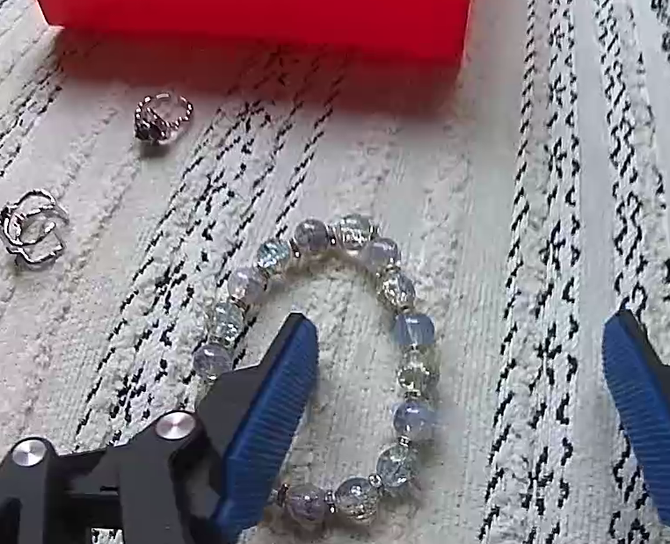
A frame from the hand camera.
**Question:** is point 12,96 further away than 33 cm from cam
**Answer:** no

**Question:** Work out whether point 613,535 or point 175,340 is the more distant one.
**Answer:** point 175,340

**Question:** If you measured from the camera, how much farther would point 549,320 be than point 490,519 in centimeters?
**Answer:** 2.2

**Question:** Can you estimate how far point 571,137 is from point 175,340 in centimeters?
**Answer:** 13.7

**Question:** Which is nearer to us in this shot, point 16,385 or point 571,137?
**Answer:** point 16,385

